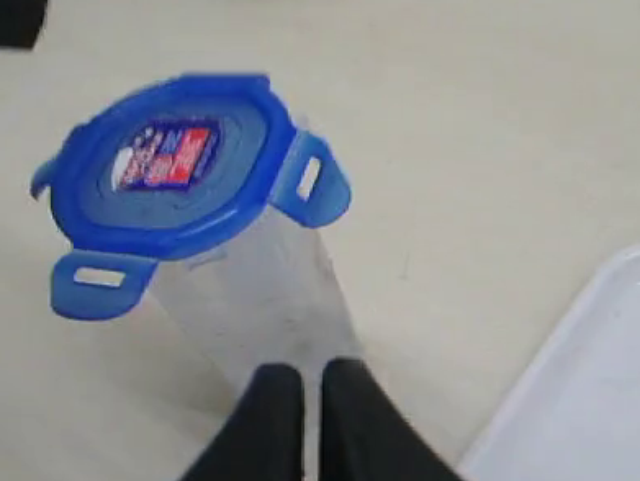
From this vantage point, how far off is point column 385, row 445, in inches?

3.5 inches.

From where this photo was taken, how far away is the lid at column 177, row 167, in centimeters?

26.9 centimeters.

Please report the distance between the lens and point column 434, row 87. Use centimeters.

53.2 centimeters.

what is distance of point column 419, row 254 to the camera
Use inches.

17.7 inches.

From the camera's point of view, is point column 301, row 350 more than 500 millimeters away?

No.

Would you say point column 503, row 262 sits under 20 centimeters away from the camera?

No.

